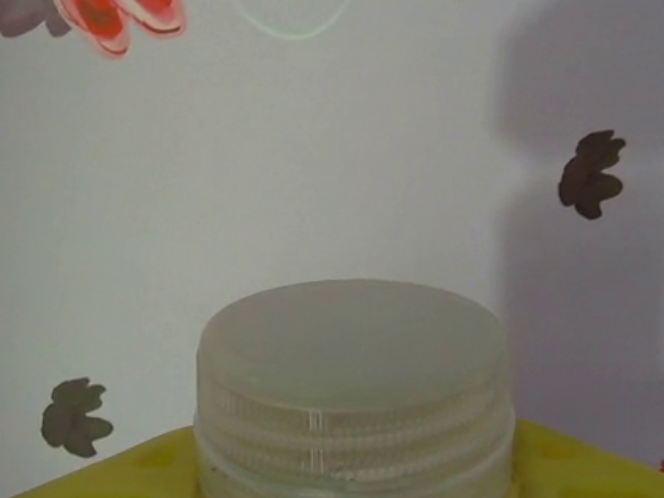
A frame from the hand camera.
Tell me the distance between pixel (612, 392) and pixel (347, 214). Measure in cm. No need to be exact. ~18 cm.
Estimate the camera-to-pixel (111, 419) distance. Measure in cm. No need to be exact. ~30 cm.
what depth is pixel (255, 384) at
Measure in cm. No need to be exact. ~8 cm.
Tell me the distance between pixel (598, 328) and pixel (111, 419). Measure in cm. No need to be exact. ~25 cm.
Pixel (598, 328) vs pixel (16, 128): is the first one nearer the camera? No.
